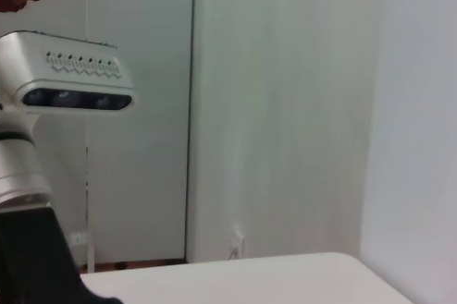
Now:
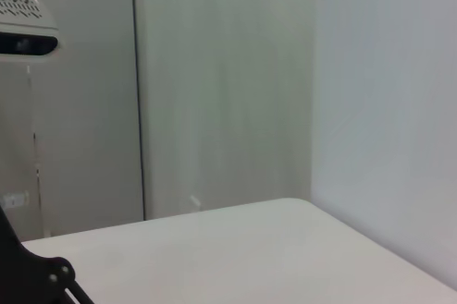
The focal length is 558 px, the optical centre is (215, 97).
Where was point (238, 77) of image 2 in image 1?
[292, 117]
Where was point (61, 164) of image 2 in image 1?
[110, 181]
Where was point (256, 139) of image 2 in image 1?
[305, 181]
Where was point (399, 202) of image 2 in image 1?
[451, 278]
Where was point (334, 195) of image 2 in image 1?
[384, 258]
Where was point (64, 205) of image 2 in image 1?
[109, 221]
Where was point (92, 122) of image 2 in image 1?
[143, 143]
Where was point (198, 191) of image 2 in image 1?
[241, 225]
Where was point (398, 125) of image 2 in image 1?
[456, 200]
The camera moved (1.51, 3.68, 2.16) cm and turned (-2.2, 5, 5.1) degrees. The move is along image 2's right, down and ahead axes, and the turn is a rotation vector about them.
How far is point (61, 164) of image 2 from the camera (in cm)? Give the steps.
In image 1: (110, 181)
Lens distortion: small
Corrected for the turn = (110, 181) rotated by (2.2, -5, -5.1) degrees = (67, 172)
Disparity in y = 172 - 164 = 8 px, too small to triangulate
Depth by eye ≈ 226.2 cm
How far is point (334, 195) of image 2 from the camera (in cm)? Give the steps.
In image 1: (384, 258)
Lens distortion: small
Corrected for the turn = (384, 258) rotated by (2.2, -5, -5.1) degrees = (343, 219)
Disparity in y = 219 - 195 = 24 px
Pixels from centre = 219 - 97 = 122 px
Depth = (focal length * move down - pixels from centre * move ahead) / disparity = (558 * 3.68 - 122 * 2.16) / 24 = (2053.44 - 263.52) / 24 = 1789.92 / 24 = 74.6 cm
